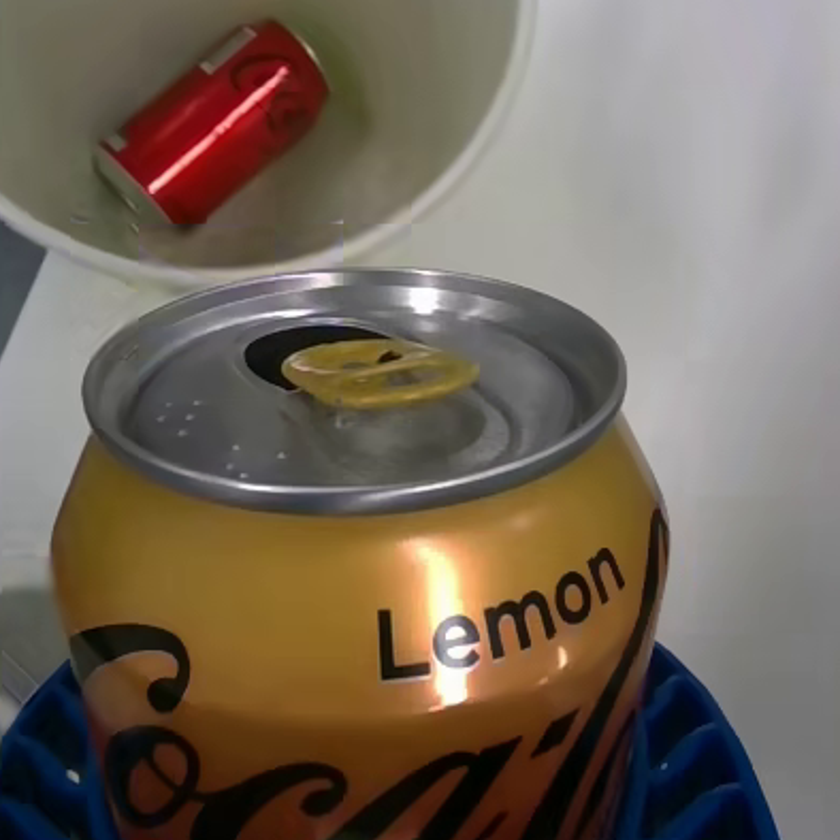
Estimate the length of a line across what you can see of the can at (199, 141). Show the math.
True span ≈ 12.3 cm
Edge pixels: (128, 201), (310, 49)
Span in pixels = √((310 - 128)² + (201 - 49)²) = 237 px
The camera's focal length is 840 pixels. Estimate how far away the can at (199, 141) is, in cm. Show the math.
Distance from the camera = focal length · true span / span in pixels = 840 · 12.3 / 237 = 43.6 cm
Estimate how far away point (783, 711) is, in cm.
49.7
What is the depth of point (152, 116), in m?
0.416
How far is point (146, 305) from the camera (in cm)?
49.0
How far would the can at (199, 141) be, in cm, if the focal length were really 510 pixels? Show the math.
Distance from the camera = focal length · true span / span in pixels = 510 · 12.3 / 237 = 26.5 cm
